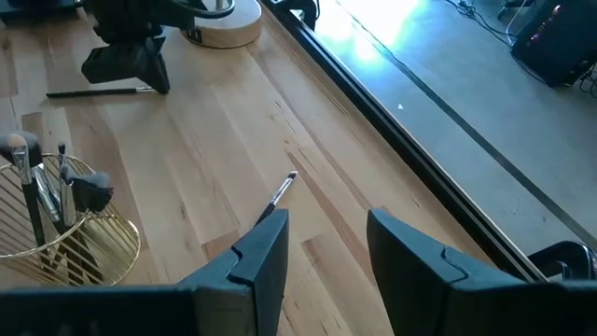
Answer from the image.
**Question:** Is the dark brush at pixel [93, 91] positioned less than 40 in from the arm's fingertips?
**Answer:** yep

